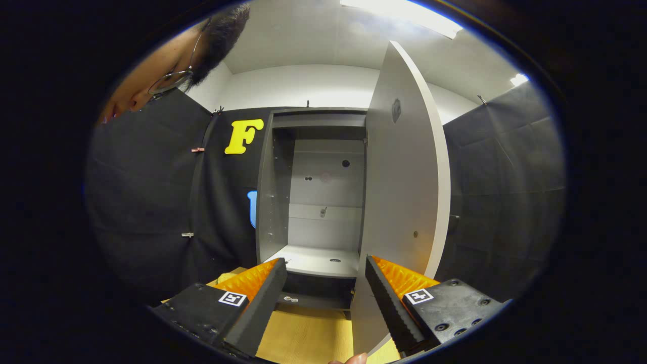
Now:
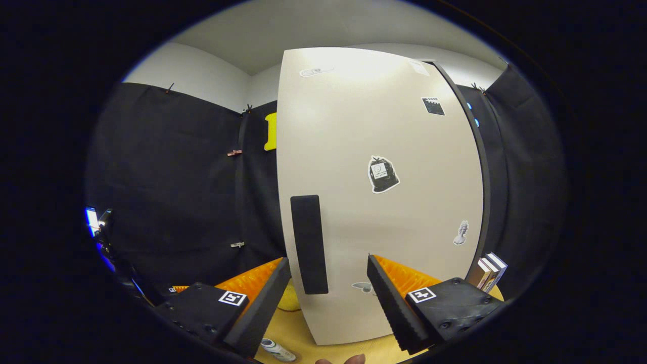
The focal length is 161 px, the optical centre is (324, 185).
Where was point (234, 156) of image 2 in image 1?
[197, 153]
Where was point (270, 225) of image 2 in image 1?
[218, 220]
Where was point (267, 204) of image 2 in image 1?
[218, 201]
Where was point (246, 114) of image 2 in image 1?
[216, 115]
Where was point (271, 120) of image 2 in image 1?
[238, 126]
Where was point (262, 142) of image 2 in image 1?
[224, 145]
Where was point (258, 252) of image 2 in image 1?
[204, 243]
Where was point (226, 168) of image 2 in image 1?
[188, 162]
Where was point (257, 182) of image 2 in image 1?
[212, 180]
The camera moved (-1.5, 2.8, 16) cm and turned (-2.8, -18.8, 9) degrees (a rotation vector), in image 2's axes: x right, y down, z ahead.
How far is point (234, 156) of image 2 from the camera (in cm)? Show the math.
In image 1: (197, 153)
Lens distortion: too large to triangulate
Depth ≈ 88.8 cm
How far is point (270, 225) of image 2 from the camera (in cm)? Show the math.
In image 1: (218, 220)
Lens distortion: too large to triangulate
Depth ≈ 81.6 cm
